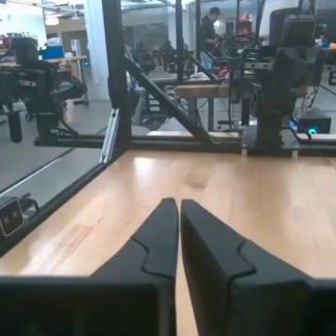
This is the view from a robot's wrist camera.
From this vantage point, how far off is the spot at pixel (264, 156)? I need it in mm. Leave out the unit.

715

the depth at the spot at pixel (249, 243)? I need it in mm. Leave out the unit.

73

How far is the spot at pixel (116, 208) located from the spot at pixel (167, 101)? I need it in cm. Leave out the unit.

33.1

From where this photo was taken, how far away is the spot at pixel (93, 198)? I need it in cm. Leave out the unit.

55.9

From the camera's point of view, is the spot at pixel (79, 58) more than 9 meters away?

no

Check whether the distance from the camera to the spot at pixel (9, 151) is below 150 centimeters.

no

